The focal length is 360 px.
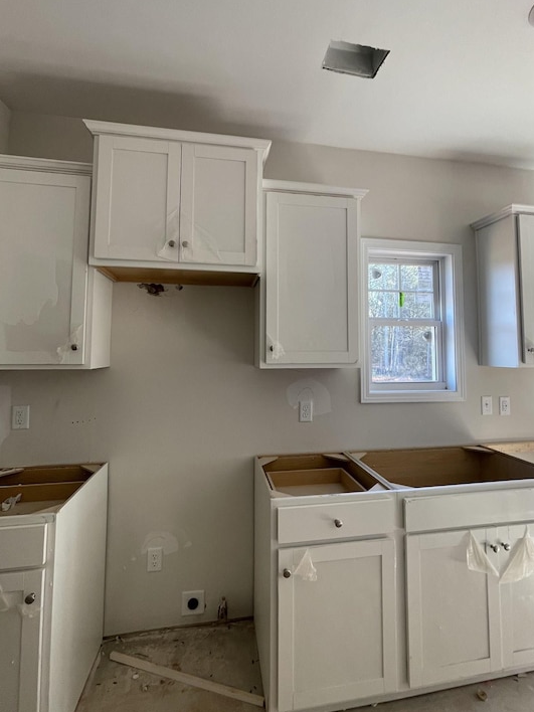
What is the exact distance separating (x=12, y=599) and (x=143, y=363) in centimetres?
106

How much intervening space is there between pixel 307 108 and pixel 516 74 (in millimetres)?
970

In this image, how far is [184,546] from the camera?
2057mm

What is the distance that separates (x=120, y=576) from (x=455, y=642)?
164cm

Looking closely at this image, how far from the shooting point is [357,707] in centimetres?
164

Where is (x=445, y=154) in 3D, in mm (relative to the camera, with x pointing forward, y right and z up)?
(2210, 1146, 1302)

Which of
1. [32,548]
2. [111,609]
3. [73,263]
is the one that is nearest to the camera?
[32,548]

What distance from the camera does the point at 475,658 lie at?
1662 mm

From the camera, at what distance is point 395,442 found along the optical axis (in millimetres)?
2219

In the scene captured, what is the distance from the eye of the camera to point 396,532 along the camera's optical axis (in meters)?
1.61

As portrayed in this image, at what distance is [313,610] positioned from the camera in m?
1.54

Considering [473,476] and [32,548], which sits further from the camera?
[473,476]

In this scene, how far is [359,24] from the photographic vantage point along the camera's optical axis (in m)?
1.32

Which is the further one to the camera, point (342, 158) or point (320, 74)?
point (342, 158)

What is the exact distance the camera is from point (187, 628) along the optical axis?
6.76 feet

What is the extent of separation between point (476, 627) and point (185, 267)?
207cm

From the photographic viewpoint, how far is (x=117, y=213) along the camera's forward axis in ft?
5.19

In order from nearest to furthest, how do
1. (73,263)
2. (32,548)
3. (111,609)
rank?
(32,548) → (73,263) → (111,609)

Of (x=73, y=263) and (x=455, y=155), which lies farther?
(x=455, y=155)

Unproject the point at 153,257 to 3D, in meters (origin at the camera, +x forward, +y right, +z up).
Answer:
(1.60, -0.50, 0.44)

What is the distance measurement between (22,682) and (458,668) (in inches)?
68.0

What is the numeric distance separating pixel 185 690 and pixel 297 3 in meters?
2.85

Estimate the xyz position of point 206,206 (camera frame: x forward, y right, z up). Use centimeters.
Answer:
(164, -27, 69)
